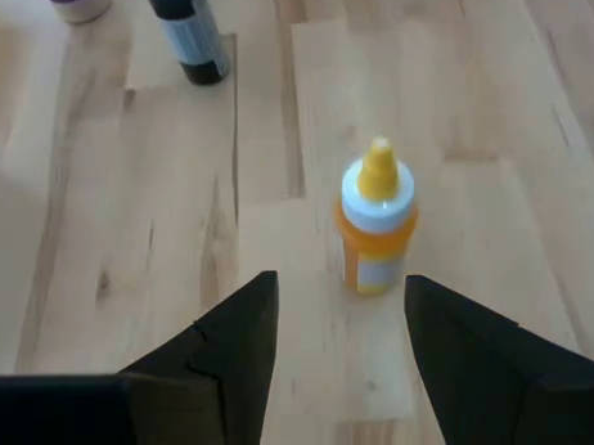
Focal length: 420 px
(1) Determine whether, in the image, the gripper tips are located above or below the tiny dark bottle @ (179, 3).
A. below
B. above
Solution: A. below
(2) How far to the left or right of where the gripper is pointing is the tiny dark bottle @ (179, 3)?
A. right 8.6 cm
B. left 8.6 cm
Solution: B. left 8.6 cm
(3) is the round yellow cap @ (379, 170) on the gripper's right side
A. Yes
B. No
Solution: A. Yes
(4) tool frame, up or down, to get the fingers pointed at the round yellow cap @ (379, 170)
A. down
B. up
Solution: B. up
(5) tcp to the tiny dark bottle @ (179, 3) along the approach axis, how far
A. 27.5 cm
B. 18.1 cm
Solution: B. 18.1 cm
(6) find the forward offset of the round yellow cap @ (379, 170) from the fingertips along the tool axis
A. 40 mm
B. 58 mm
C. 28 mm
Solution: A. 40 mm
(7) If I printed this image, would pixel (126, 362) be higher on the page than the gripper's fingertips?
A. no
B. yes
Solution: A. no
